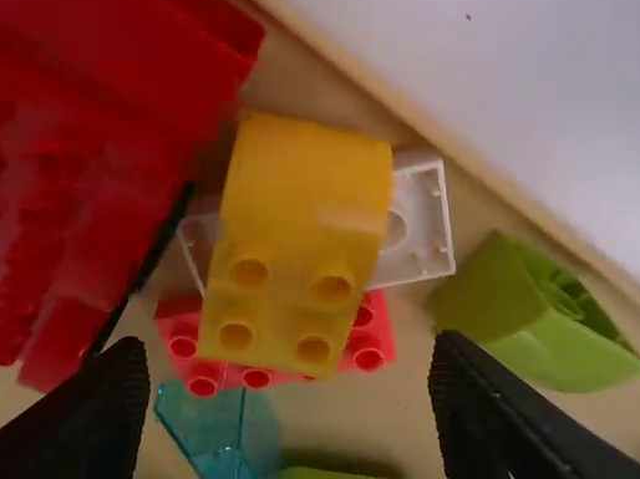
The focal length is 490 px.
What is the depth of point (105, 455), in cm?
7.9
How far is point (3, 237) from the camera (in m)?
0.096
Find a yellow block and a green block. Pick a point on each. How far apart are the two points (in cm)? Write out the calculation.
Yellow block: at (304, 212), depth ≈ 9.1 cm
Green block: at (517, 304), depth ≈ 10.9 cm
Offset in the image plane ≈ 5.4 cm
Depth offset = 10.9 - 9.1 = 1.8 cm
Distance = sqrt(offset in the image plane^2 + depth offset^2) = sqrt(5.4^2 + 1.8^2) = 5.7 cm
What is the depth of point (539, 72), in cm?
11.3
